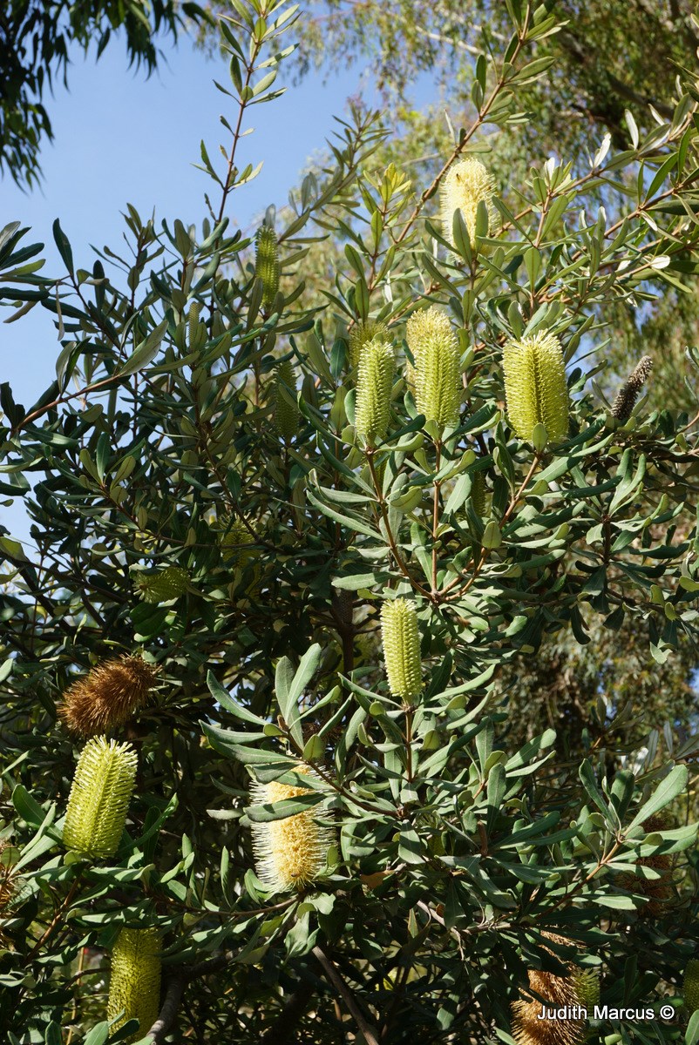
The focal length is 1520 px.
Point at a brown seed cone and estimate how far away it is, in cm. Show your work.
Pixel: (107, 696)
Opposite edges: (65, 724), (152, 665)
Span in the image = √((152 - 65)² + (724 - 665)²) = 105 px
Actual span ≈ 8.9 cm
Distance = focal length · actual span / span in the image = 1520 · 8.9 / 105 = 128.8 cm
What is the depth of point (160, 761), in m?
1.425
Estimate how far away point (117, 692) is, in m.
1.290
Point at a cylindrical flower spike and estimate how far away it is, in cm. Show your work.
Pixel: (288, 839)
Opposite edges: (294, 767), (294, 888)
Span in the image = 888 - 767 = 121 px
Actual span ≈ 9.3 cm
Distance = focal length · actual span / span in the image = 1520 · 9.3 / 121 = 116.8 cm
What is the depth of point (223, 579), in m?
1.349
